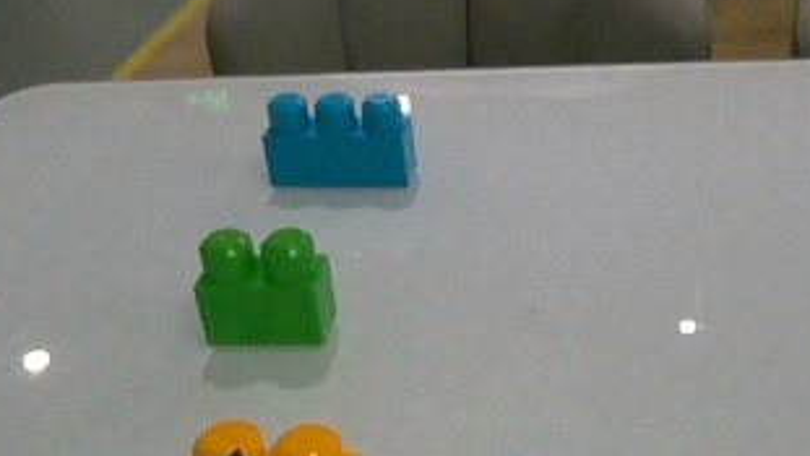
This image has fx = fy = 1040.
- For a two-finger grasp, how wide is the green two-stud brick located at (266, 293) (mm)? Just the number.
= 70
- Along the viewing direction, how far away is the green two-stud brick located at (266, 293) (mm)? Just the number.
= 531
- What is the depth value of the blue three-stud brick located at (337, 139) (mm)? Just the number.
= 685
